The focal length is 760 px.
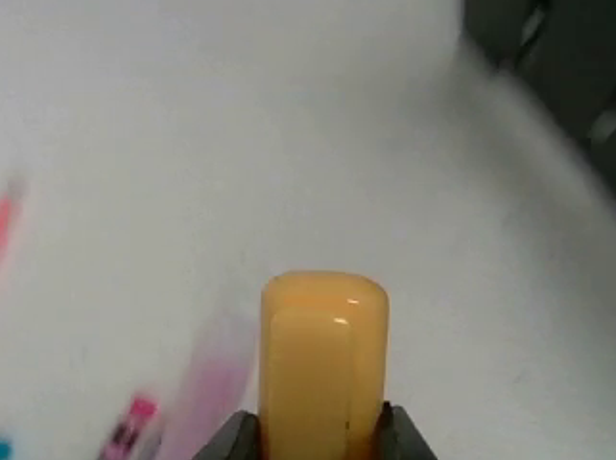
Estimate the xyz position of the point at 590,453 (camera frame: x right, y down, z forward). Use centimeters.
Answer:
(9.6, 7.6, 24.7)

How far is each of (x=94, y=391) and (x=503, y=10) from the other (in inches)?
7.61

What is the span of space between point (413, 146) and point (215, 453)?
18.0cm

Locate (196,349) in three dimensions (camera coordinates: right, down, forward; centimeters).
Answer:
(-4.1, 4.4, 27.8)

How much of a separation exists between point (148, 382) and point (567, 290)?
0.154 metres

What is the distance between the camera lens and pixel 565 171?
0.262 meters

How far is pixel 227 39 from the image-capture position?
29.3 centimetres

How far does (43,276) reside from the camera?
11.57 inches

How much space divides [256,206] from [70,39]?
0.324ft

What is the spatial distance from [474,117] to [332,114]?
5.1 centimetres

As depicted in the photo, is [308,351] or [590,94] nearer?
[308,351]

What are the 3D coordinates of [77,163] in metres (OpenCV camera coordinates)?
(-0.087, -0.024, 0.297)

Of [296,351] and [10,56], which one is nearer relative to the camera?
[296,351]

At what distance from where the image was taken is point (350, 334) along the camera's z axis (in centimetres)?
12.7

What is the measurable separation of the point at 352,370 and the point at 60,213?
0.654 ft

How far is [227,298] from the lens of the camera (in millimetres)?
279

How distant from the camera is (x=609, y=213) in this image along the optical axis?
0.257 metres

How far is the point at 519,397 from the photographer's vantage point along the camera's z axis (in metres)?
0.254

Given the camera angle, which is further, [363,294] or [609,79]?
[609,79]

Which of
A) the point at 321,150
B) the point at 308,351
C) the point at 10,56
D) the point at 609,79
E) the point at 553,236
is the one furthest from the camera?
the point at 10,56

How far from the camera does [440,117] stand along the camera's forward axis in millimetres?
274

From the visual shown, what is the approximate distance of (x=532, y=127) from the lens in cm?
26.7

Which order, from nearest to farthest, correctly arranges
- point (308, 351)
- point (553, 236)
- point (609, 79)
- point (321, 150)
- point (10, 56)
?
point (308, 351) → point (609, 79) → point (553, 236) → point (321, 150) → point (10, 56)
